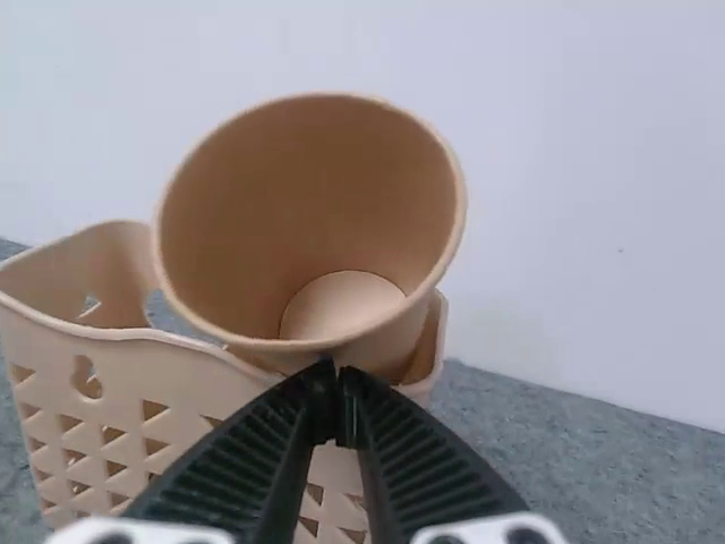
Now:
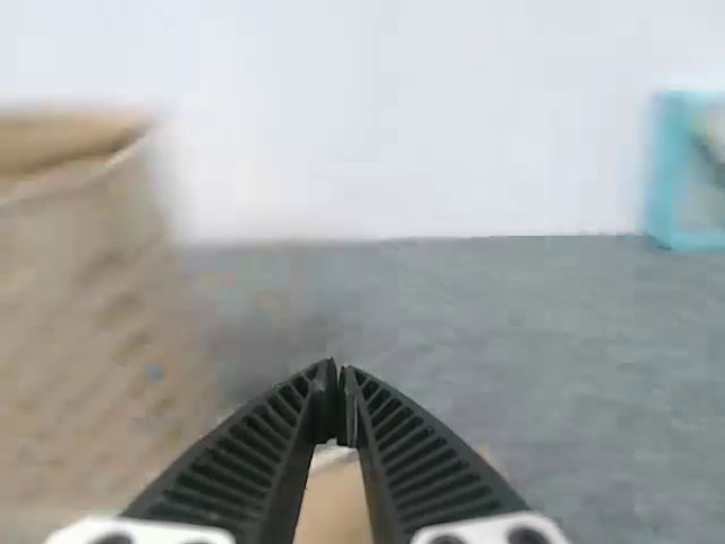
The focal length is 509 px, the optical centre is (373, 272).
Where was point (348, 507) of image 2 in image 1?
out of view
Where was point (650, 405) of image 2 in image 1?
out of view
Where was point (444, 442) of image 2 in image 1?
on the gripper
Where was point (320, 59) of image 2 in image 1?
[546, 212]
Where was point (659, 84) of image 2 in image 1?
out of view
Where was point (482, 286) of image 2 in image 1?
[658, 490]
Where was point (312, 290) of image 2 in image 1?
[478, 431]
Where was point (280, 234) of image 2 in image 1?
[447, 348]
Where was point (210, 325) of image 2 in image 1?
hidden
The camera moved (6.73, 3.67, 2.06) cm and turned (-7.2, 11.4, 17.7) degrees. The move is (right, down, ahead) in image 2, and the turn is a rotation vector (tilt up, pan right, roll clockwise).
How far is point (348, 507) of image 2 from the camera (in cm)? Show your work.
Match in image 1: out of view, so can't triangulate
Depth by eye ~ 22.0 cm
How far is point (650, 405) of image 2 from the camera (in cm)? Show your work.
Match in image 1: out of view, so can't triangulate
Depth by eye ~ 26.9 cm
